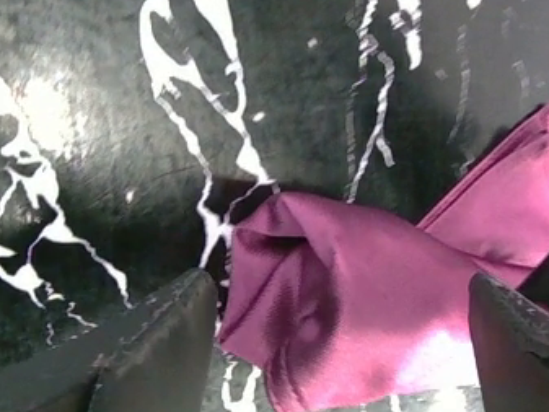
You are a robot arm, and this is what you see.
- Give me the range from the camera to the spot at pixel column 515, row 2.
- It's about 0.218 m away.
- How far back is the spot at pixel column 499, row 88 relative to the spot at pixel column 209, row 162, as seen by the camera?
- Estimated 0.054 m.
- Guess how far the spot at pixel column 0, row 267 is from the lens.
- 0.144 m.
